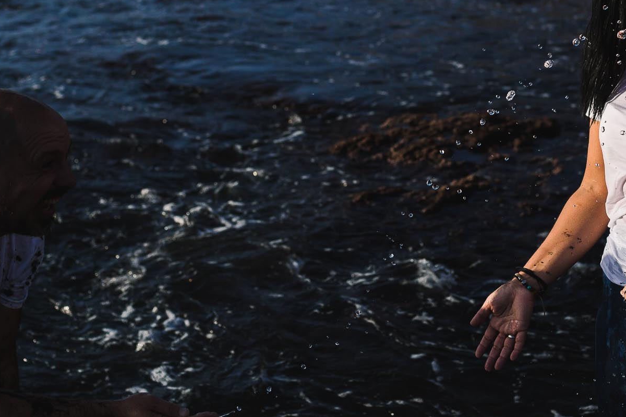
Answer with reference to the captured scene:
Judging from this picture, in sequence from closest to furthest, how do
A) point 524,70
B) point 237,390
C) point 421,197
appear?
point 237,390
point 421,197
point 524,70

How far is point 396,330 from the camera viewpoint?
576 cm

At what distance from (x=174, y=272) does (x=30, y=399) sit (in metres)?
3.53

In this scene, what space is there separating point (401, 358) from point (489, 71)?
6112 mm

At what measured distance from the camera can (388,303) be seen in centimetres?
609

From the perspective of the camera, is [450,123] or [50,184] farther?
[450,123]

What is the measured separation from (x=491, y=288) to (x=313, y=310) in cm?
132

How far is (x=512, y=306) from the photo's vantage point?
10.7 ft

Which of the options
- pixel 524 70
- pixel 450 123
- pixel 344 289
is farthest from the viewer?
pixel 524 70

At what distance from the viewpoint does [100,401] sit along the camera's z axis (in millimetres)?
2946

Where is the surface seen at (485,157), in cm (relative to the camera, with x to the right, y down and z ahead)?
(169, -50, 829)

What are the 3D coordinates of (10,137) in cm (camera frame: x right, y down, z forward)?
(-103, -24, 298)

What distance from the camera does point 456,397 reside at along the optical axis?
508 centimetres

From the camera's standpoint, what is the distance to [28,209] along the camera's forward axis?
3055mm

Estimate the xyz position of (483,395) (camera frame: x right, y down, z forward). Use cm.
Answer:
(101, 110, 509)

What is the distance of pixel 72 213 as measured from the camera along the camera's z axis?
745 centimetres

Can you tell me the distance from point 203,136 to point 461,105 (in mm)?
2920

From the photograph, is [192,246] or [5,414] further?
[192,246]

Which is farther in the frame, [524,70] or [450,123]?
[524,70]

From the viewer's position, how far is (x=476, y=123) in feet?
29.3

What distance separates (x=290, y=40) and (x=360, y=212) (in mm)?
5564

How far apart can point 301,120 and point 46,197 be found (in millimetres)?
6388

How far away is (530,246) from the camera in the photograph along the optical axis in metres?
6.74
